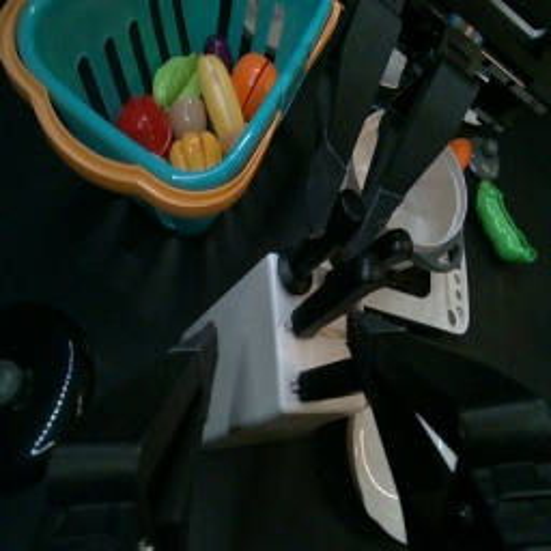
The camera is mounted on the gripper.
The camera is separated from the spot at pixel (491, 248) by 47.6cm.
The distance from the camera to the spot at pixel (224, 190) is 26.5cm.
In this photo, of the spot at pixel (491, 330) and the spot at pixel (222, 119), the more distant one is the spot at pixel (491, 330).
